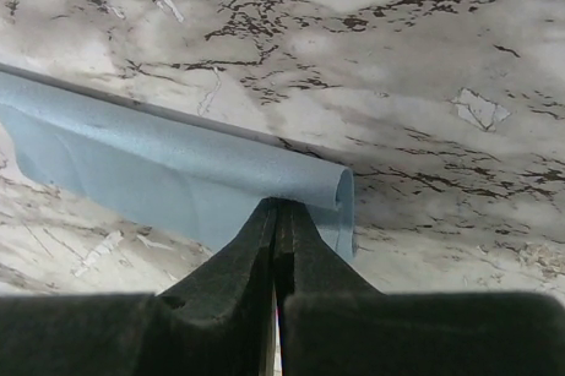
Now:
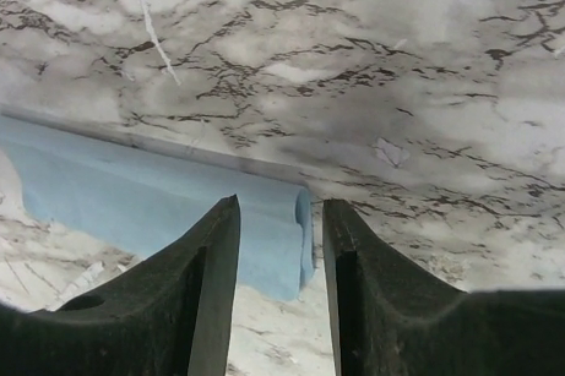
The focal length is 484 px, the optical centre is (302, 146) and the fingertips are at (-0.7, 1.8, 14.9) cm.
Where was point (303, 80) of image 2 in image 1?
[352, 7]
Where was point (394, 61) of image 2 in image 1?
out of view
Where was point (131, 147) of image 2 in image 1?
[129, 107]
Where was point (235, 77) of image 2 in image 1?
[256, 7]
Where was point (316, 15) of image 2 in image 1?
out of view
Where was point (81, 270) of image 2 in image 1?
[100, 238]
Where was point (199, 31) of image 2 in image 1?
out of view
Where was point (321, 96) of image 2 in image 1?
[379, 30]
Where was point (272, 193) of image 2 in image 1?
[307, 176]
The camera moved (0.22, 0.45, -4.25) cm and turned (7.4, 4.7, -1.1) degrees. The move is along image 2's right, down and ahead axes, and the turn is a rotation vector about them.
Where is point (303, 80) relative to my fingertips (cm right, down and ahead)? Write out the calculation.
Same point in image 1: (352, 7)
Lens distortion: small
Without the rotation = (352, 7) rotated by (-7.4, -4.7, 1.1) degrees = (313, 74)
Shift in x = 313 - 303 = 10 px
Pixels from centre = 313 - 302 = 11 px
Depth = (focal length · move right - pixels from centre · move ahead) / shift = (484 · 0.22 - 11 · (-4.25)) / 10 = (106.48 - (-46.75)) / 10 = 153.23 / 10 = 15.3 cm
Right of the camera = (x - centre x) · depth / focal length = (303 - 302) · 15.3 / 484 = 0.0 cm
Down from the camera = (y - centre y) · depth / focal length = (80 - 146) · 15.3 / 484 = -2.1 cm
From the fingertips = (right, down, depth) - fingertips = (0.0, -2.1, 15.3) - (-0.7, 1.8, 14.9) = (0.7, -3.9, 0.4) cm
If I closed now, would that point be between the fingertips? no
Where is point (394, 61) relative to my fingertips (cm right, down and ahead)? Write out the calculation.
Same point in image 1: out of view, so can't triangulate
Estimated depth ≈ 13.1 cm
Right of the camera = (x - centre x) · depth / focal length = (394 - 302) · 13.1 / 484 = 2.5 cm
Down from the camera = (y - centre y) · depth / focal length = (61 - 146) · 13.1 / 484 = -2.3 cm
From the fingertips = (right, down, depth) - fingertips = (2.5, -2.3, 13.1) - (-0.7, 1.8, 14.9) = (3.2, -4.1, -1.8) cm
If I closed now, would that point be between the fingertips? no
